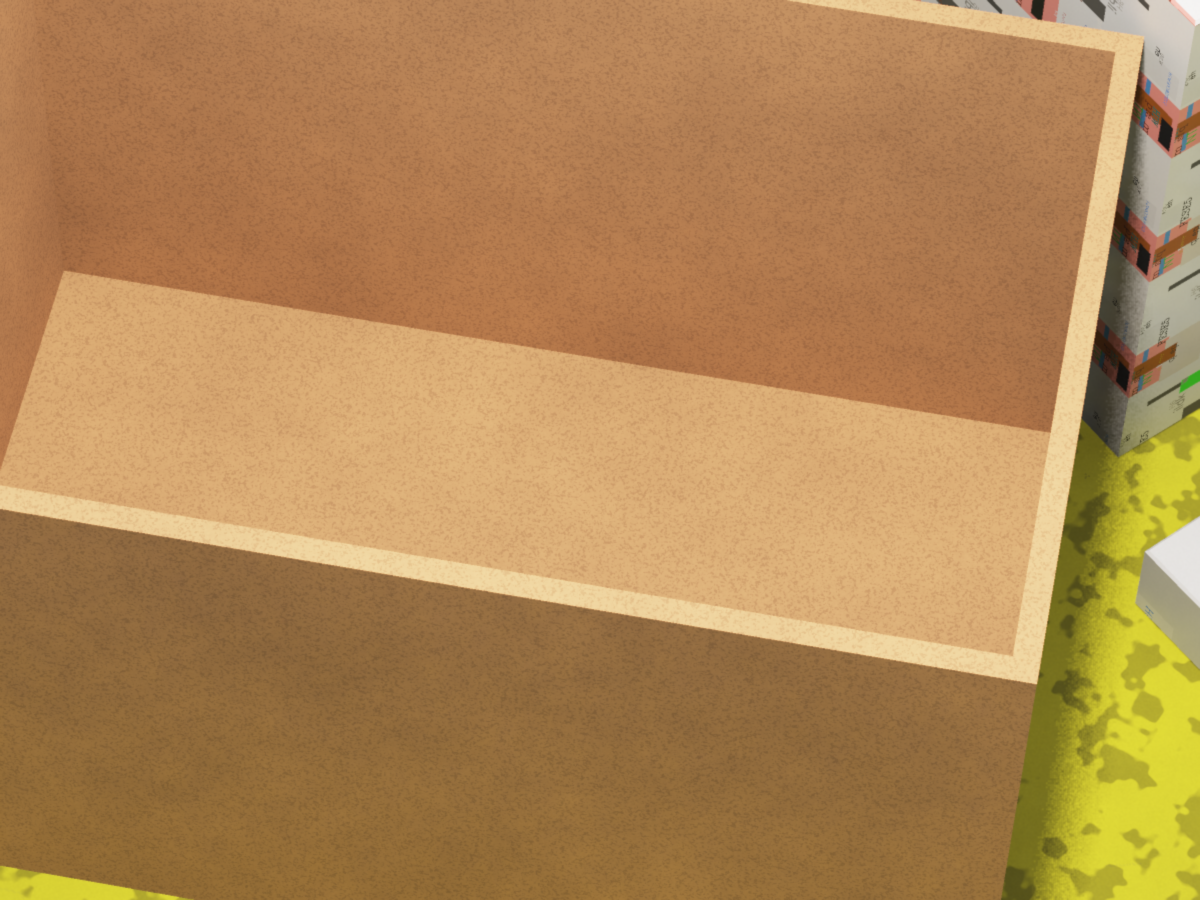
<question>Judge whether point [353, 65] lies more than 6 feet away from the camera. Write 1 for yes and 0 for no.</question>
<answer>0</answer>
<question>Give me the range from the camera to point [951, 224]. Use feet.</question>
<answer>4.4</answer>
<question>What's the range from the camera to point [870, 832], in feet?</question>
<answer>4.0</answer>
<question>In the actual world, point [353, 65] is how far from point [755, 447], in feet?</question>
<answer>0.5</answer>
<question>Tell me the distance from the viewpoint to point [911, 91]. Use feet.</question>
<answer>4.3</answer>
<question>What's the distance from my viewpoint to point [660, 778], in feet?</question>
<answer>4.0</answer>
